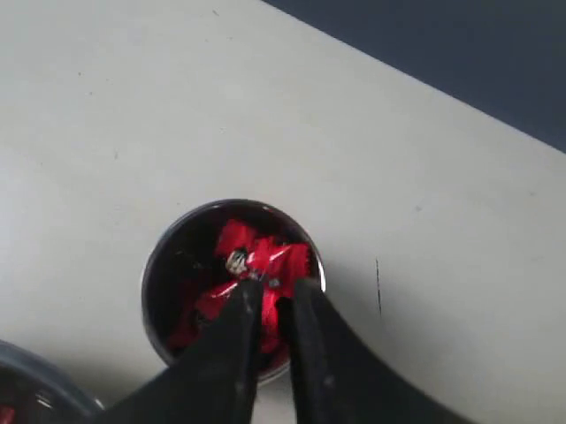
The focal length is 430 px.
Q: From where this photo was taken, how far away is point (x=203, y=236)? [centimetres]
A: Close to 17.6 cm.
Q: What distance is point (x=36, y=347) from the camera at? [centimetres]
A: Roughly 20.8 cm from the viewpoint.
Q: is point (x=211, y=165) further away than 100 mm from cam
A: Yes
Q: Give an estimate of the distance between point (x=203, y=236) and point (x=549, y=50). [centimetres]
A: Just about 22.2 cm.
